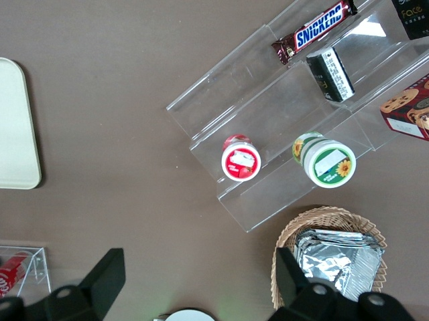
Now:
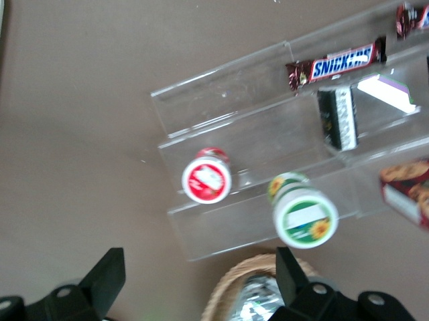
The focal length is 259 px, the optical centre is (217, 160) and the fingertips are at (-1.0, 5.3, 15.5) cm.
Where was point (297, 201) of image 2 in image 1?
[319, 152]
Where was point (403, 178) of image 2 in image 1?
[400, 106]
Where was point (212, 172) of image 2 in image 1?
[243, 154]
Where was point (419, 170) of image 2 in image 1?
[411, 94]
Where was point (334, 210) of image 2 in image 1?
[351, 152]
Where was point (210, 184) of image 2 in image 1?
[244, 164]
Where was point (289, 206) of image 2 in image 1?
[314, 158]
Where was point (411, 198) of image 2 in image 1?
[411, 120]
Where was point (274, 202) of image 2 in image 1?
[301, 161]
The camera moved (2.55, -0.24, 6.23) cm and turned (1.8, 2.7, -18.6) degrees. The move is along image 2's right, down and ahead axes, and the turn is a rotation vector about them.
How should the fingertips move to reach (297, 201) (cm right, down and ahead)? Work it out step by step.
Match in image 1: (319, 152)
Lens distortion: small, but the shift is too small to rely on once the turn is undone
Depth by eye ≈ 23.5 cm
Right of the camera = (x - centre x) · depth / focal length = (297 - 217) · 23.5 / 259 = 7.3 cm
Down from the camera = (y - centre y) · depth / focal length = (201 - 160) · 23.5 / 259 = 3.7 cm
Offset = (right, down, depth) - fingertips = (7.3, 3.7, 23.5) - (-1.0, 5.3, 15.5) = (8.3, -1.6, 8.0) cm
Would the fingertips close on that exact spot? no
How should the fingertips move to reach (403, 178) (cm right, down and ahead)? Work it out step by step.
Match in image 1: (400, 106)
Lens distortion: small, but the shift is too small to rely on once the turn is undone
Depth by eye ≈ 27.2 cm
Right of the camera ≈ 19.7 cm
Down from the camera ≈ 1.9 cm
Offset = (right, down, depth) - fingertips = (19.7, 1.9, 27.2) - (-1.0, 5.3, 15.5) = (20.7, -3.4, 11.7) cm
Would the fingertips close on that exact spot? no
